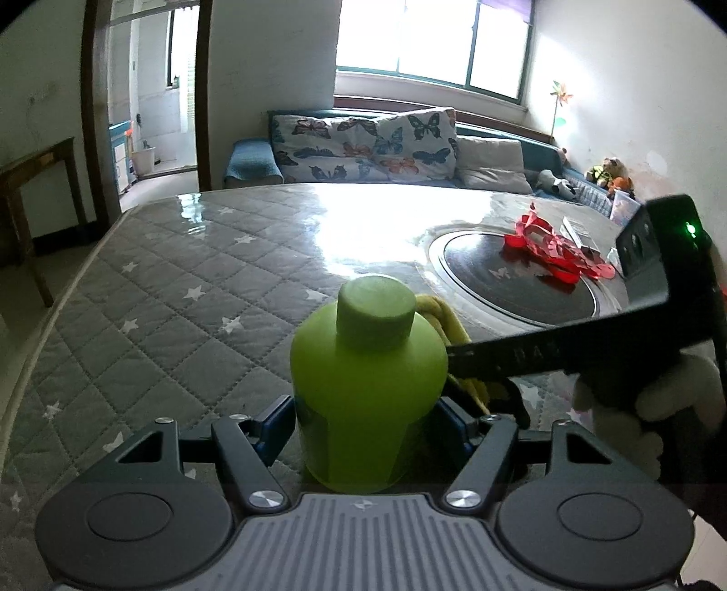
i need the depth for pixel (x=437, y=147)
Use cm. 186
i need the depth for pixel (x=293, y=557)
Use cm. 5
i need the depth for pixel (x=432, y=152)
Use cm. 186
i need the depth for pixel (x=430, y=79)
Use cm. 238
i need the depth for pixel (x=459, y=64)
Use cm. 232
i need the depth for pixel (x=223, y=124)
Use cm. 162
